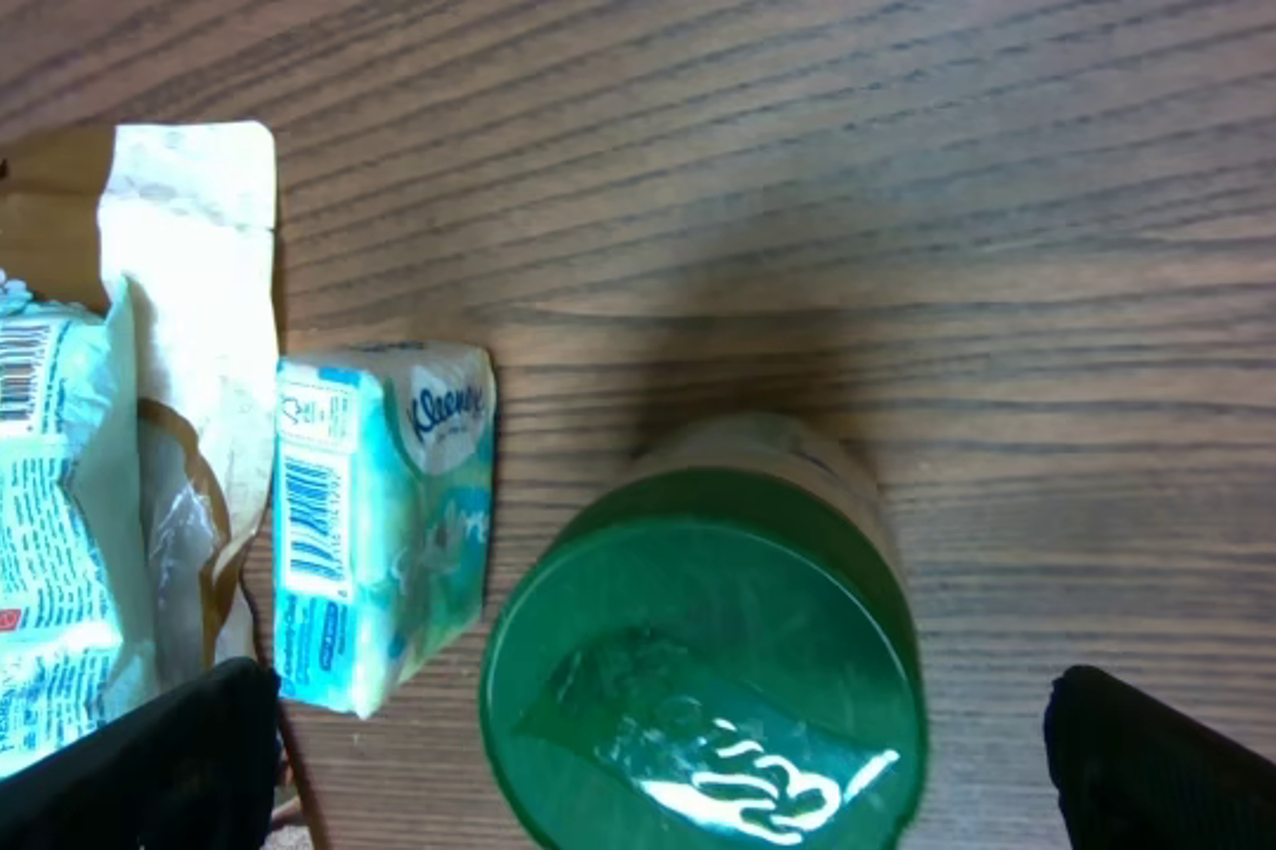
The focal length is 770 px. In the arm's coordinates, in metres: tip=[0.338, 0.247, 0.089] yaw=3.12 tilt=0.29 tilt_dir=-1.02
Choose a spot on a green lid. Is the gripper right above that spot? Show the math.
Green lid: pixel (700, 662)
Spot straight below the gripper: (693, 656)
Offset right in the image ~ 0.001 m
Offset up in the image ~ -0.001 m
Image right, in the arm's axes = (cos(yaw), sin(yaw)) = (cos(3.12), sin(3.12)) = (-1.000, 0.022)
Image up, in the arm's axes = (-sin(yaw), cos(yaw)) = (-0.022, -1.000)
Move = offset right * image right + offset up * image up = 0.001 * (-1.000, 0.022) + (-0.001) * (-0.022, -1.000) = (-0.001, 0.001) m
Goal = tip + move = (0.338, 0.247) + (-0.001, 0.001) = (0.337, 0.248) m
Distance to move = sqrt((-0.001)**2 + 0.001**2) = 0.001 m
Lined up (within 0.02 m)? 0.001 < 0.02, so yes
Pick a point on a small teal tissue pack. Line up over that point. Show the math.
Small teal tissue pack: pixel (381, 520)
Spot straight below the gripper: (693, 656)
Offset right in the image ~ -0.068 m
Offset up in the image ~ 0.005 m
Image right, in the arm's axes = (cos(yaw), sin(yaw)) = (cos(3.12), sin(3.12)) = (-1.000, 0.022)
Image up, in the arm's axes = (-sin(yaw), cos(yaw)) = (-0.022, -1.000)
Move = offset right * image right + offset up * image up = -0.068 * (-1.000, 0.022) + 0.005 * (-0.022, -1.000) = (0.068, -0.006) m
Goal = tip + move = (0.338, 0.247) + (0.068, -0.006) = (0.406, 0.241) m
Distance to move = sqrt(0.068**2 + (-0.006)**2) = 0.068 m
Lined up before moving (within 0.02 m)? 0.068 >= 0.02, so no
